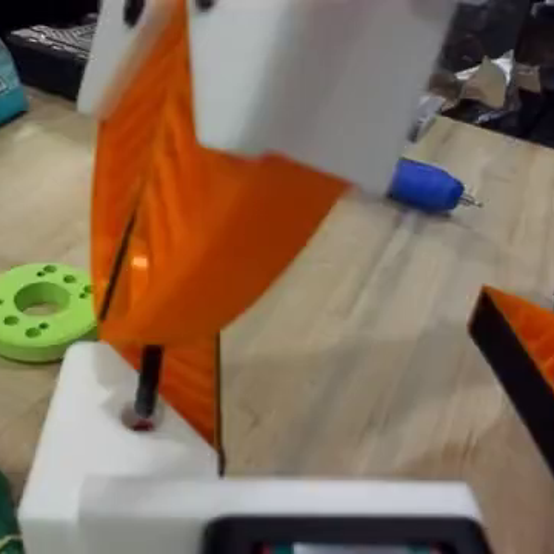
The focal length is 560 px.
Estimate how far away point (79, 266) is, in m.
0.457
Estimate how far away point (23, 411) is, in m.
0.339
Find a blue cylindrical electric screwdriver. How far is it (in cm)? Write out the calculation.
Location: (427, 190)
Endpoints: (430, 211), (443, 172)
Apparent size = √((443 - 430)² + (211 - 172)²) = 41 px
Actual size ≈ 4.3 cm
Distance from the camera = focal length × actual size / apparent size = 560 × 4.3 / 41 = 58.7 cm
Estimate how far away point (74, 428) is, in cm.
12.2
